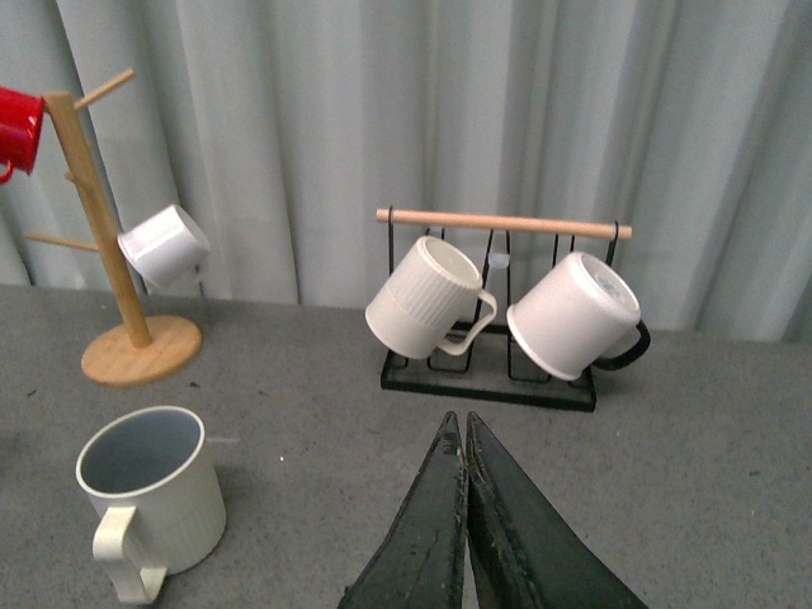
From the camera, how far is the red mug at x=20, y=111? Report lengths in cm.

roughly 41.9 centimetres

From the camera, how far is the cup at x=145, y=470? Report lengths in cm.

roughly 37.7 centimetres

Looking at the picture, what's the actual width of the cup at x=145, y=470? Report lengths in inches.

roughly 3.1 inches

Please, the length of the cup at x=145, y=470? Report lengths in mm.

roughly 115 millimetres

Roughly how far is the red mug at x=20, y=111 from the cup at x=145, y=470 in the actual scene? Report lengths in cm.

roughly 31.6 centimetres

